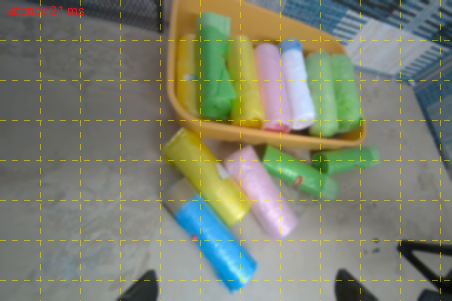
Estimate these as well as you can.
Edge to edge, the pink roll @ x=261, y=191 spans 1.6 in.
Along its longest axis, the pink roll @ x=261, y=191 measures 5.2 in.
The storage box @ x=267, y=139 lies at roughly 11.4 in from the camera.
